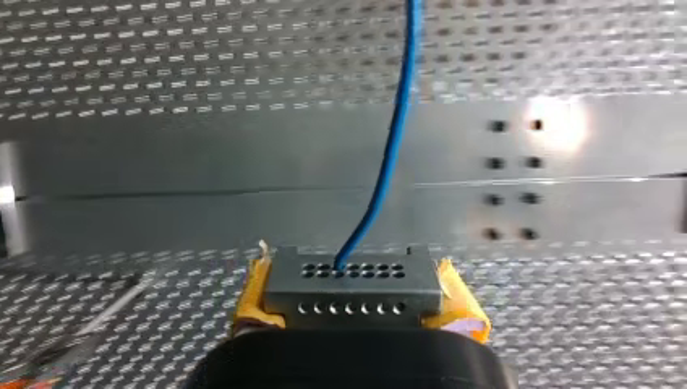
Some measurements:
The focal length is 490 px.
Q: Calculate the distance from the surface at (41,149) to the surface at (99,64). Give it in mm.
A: 90 mm
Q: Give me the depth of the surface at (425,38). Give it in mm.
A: 384 mm
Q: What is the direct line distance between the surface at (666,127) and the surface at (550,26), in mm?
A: 125 mm
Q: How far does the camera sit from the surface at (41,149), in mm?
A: 413 mm
